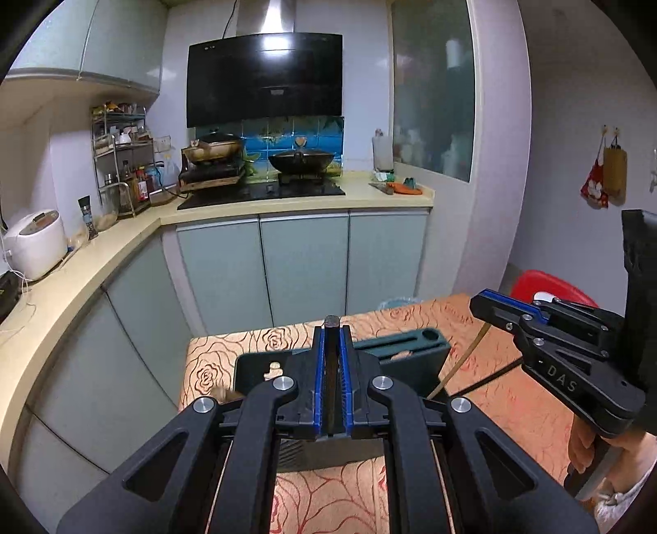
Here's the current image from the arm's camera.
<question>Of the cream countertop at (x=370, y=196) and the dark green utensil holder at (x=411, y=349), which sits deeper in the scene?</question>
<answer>the cream countertop</answer>
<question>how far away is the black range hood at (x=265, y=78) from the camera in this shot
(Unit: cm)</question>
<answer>100.2 centimeters</answer>
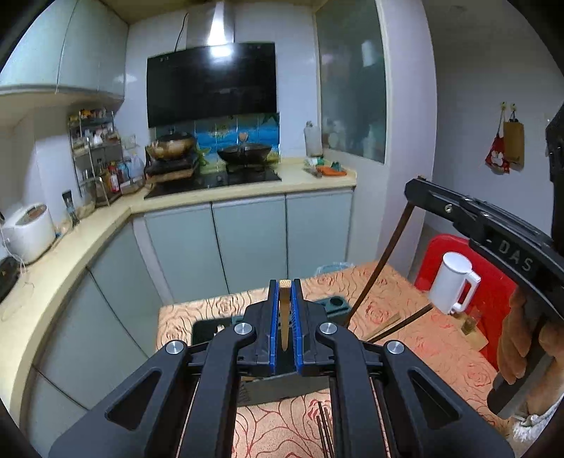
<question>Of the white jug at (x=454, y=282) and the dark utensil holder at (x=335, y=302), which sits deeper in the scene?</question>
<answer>the white jug</answer>
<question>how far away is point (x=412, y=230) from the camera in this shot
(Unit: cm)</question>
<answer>100.1 centimeters</answer>
